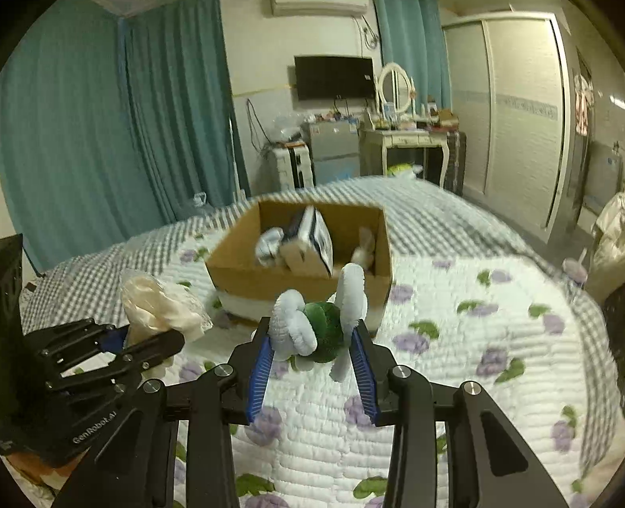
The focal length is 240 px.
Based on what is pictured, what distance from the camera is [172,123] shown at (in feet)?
5.449

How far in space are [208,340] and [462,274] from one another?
1.405 ft

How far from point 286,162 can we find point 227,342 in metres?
1.600

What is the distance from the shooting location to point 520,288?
0.284 m

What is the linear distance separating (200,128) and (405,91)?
195.5cm

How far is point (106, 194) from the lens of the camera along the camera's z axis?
112.7cm

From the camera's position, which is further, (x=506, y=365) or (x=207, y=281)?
(x=207, y=281)

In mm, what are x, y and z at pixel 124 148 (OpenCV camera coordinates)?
(-1499, -854, 1386)

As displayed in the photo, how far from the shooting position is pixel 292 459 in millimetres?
173

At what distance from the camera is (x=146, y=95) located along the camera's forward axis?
1418 mm

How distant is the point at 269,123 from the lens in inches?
73.92

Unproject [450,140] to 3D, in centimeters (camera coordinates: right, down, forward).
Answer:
(130.8, -108.6, 188.1)

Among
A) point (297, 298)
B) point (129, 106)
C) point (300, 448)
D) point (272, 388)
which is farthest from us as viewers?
point (129, 106)

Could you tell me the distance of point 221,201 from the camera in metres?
2.172

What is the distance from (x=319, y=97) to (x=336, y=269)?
196.8 cm

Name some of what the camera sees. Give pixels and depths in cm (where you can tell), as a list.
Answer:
- cloth [158, 304]: 13.7 cm
- small carton [313, 236]: 32.0 cm
- dressing table [404, 141]: 180.8 cm
- grey checked blanket [451, 217]: 48.6 cm
- wardrobe [519, 106]

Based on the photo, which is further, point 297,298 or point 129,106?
point 129,106

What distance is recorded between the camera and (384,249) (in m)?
0.325
